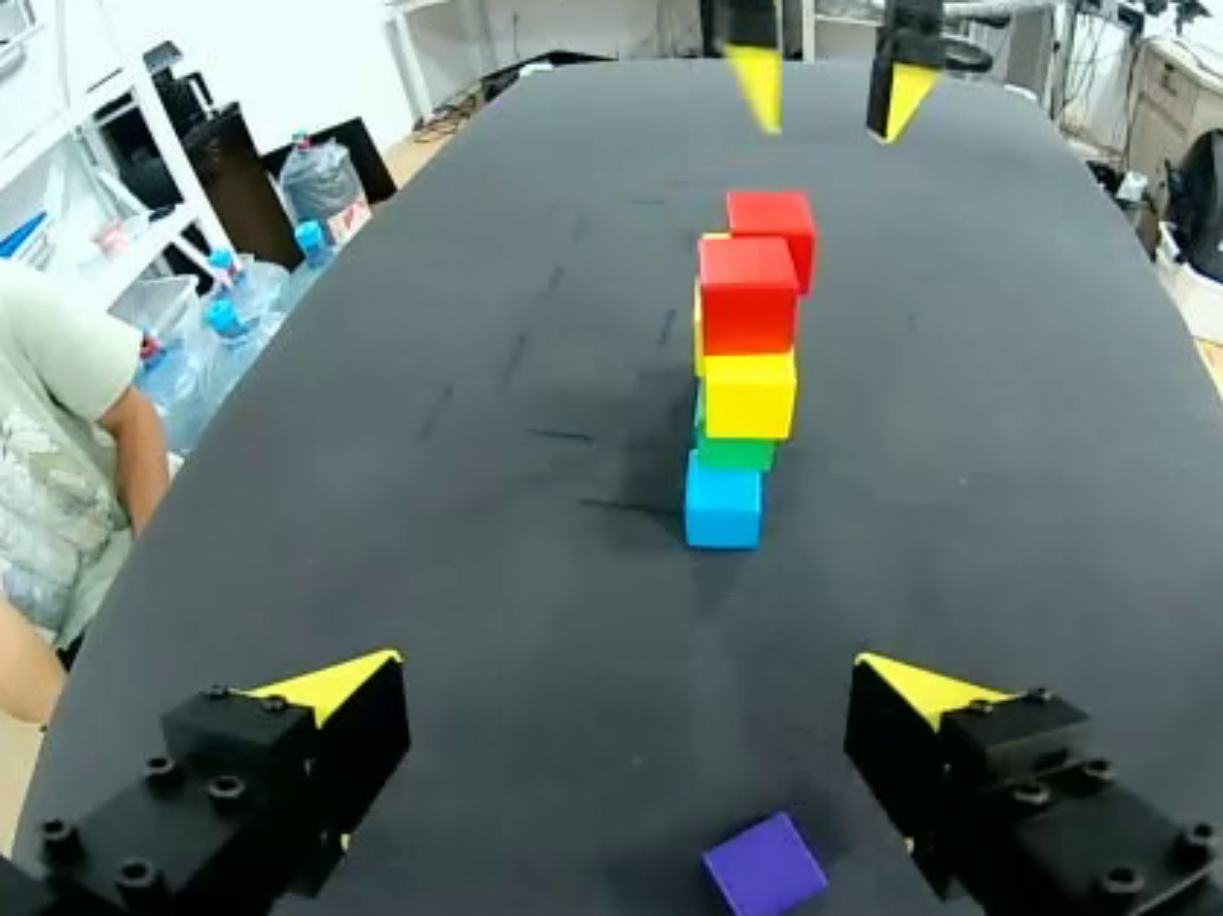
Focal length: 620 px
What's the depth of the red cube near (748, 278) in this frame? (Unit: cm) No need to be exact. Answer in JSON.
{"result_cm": 19}
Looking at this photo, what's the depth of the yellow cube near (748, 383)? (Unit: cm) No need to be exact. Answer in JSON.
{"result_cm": 20}
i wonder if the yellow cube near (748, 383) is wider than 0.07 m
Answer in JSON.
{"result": false}
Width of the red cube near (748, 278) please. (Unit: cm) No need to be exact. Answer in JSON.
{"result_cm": 3}
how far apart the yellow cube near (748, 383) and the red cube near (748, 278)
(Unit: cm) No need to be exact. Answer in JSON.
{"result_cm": 4}
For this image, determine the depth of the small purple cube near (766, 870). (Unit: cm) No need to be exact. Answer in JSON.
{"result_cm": 15}
